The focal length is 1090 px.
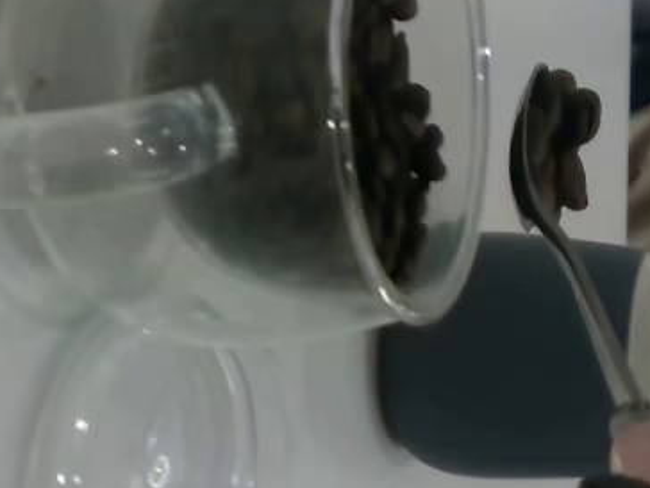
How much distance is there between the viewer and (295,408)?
13.32 inches

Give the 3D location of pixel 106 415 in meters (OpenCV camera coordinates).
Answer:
(-0.051, 0.040, 0.249)

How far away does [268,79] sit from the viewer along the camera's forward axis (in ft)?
0.583

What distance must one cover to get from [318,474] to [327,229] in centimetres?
18.9

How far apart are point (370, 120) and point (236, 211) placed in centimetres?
4.1

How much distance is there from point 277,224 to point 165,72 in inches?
1.35

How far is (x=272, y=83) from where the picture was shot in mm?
177

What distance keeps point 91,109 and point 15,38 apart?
0.218 ft

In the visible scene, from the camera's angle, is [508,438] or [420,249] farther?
[508,438]

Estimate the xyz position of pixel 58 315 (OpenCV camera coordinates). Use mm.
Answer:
(-58, 15, 234)

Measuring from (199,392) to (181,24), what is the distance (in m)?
0.120

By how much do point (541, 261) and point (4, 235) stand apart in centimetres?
21.6

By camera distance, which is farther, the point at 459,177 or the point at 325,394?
the point at 325,394

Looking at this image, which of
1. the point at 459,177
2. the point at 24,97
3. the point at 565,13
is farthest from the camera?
the point at 565,13

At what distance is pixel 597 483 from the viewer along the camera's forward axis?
121 mm

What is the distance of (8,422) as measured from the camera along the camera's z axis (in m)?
0.221

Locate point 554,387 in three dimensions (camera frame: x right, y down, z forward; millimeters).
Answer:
(75, 47, 362)

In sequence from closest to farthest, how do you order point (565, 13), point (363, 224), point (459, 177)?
point (363, 224) → point (459, 177) → point (565, 13)

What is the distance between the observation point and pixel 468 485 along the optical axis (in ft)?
1.649

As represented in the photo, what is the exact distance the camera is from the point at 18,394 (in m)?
0.224

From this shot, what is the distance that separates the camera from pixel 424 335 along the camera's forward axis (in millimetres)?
382

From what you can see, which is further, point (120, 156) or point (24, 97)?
point (24, 97)

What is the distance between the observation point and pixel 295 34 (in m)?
0.176
